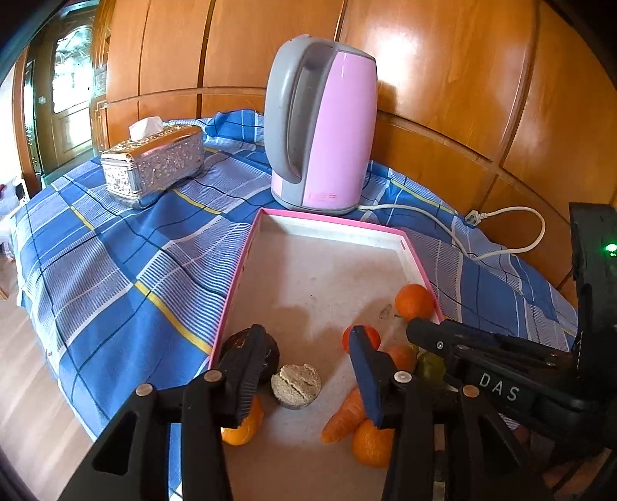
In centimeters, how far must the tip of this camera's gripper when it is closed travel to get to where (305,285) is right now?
10.5

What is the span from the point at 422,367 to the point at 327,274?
134mm

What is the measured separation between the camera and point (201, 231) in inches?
11.05

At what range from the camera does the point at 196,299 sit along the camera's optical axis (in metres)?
0.203

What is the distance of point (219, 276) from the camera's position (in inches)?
8.97

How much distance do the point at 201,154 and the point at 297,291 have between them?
0.339m

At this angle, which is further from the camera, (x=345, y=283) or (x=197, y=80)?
(x=197, y=80)

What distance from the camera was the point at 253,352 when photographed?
0.094 meters

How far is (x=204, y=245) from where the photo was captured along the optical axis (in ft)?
0.855

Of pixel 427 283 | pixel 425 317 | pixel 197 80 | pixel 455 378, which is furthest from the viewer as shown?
pixel 197 80

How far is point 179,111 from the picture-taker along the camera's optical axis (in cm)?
54.3

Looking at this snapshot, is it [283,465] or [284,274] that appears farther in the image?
[284,274]

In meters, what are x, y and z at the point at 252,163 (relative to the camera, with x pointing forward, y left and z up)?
(0.437, 0.109, 0.213)

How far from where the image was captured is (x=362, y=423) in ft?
0.414

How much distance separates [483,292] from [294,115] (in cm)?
35.9

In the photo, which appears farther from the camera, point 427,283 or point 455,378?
point 427,283

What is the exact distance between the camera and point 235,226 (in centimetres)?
29.3

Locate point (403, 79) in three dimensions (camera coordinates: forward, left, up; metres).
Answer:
(0.321, -0.189, 0.368)

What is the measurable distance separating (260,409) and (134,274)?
0.639 feet

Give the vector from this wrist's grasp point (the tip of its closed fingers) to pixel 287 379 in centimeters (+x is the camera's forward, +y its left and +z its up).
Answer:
(0.8, 1.2, -3.6)

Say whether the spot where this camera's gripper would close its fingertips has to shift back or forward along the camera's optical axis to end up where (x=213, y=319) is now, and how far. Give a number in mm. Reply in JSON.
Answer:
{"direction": "forward", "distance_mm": 59}

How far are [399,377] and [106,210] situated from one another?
0.448m

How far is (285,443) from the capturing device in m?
0.127

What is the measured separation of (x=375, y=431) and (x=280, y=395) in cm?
6.4

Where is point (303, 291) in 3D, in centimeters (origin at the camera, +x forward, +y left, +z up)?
(22.7, 0.3, -2.2)

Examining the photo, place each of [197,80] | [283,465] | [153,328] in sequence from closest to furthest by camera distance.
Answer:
[283,465] → [153,328] → [197,80]

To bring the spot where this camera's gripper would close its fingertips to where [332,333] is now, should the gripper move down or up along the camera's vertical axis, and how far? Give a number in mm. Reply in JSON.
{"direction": "down", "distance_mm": 21}
